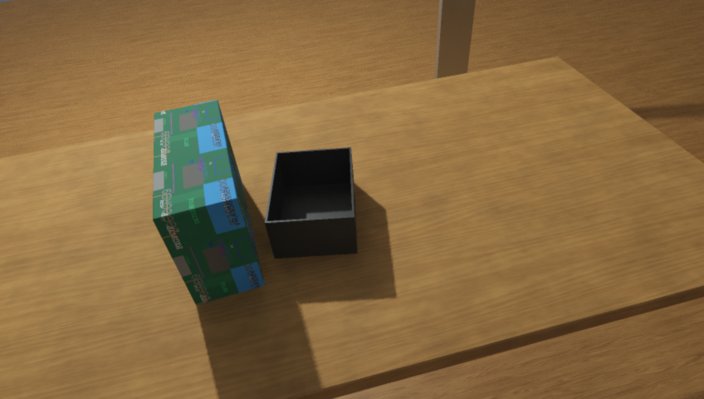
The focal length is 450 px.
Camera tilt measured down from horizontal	42°
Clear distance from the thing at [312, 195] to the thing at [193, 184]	22 millimetres
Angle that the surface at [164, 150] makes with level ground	0°
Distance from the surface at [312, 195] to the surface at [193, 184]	256 millimetres
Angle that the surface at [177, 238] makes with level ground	90°
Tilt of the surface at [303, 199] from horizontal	0°
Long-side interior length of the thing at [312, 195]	160 millimetres
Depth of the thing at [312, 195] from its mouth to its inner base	74 millimetres
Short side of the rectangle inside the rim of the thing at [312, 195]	120 millimetres
